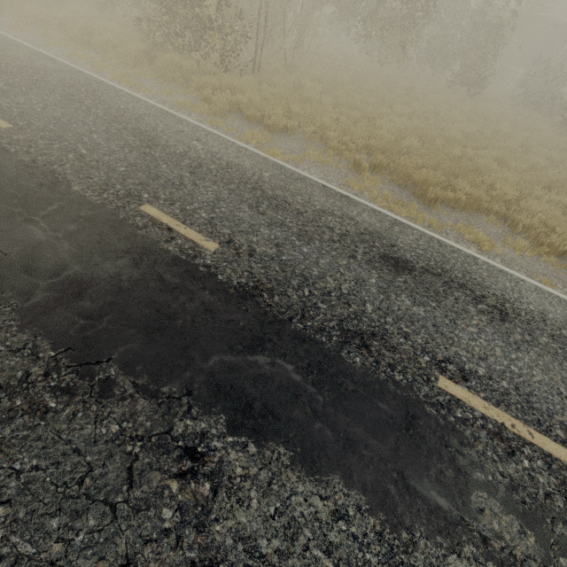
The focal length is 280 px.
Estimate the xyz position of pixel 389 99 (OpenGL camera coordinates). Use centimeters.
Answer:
(475, 825, -1272)

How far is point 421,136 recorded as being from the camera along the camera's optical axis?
10172 millimetres

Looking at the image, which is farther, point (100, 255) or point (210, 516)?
point (100, 255)

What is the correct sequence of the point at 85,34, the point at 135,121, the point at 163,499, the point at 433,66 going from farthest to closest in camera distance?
the point at 433,66 > the point at 85,34 > the point at 135,121 > the point at 163,499

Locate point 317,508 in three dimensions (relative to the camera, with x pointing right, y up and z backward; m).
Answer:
(0.29, -1.93, -2.43)

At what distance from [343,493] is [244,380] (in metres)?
1.36

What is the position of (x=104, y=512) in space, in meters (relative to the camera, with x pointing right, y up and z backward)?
(-1.38, -1.77, -2.19)

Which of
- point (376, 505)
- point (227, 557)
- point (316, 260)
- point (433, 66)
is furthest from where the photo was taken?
point (433, 66)

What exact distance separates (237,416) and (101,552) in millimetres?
1305

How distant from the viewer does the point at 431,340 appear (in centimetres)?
391

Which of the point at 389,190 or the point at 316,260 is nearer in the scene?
the point at 316,260

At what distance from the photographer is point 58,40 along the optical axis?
10.4 m

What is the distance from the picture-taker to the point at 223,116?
8680mm

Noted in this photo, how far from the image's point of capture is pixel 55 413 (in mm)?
2545

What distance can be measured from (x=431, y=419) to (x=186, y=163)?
6036 millimetres

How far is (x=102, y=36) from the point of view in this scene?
10930 millimetres

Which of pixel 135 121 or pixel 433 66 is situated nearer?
pixel 135 121

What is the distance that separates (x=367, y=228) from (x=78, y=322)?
16.1 feet

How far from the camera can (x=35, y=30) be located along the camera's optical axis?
1076 centimetres

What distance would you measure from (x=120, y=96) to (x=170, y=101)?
1440mm

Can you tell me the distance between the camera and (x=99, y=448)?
8.00 feet

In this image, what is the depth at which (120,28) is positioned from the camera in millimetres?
12023

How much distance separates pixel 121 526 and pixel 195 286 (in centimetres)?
240
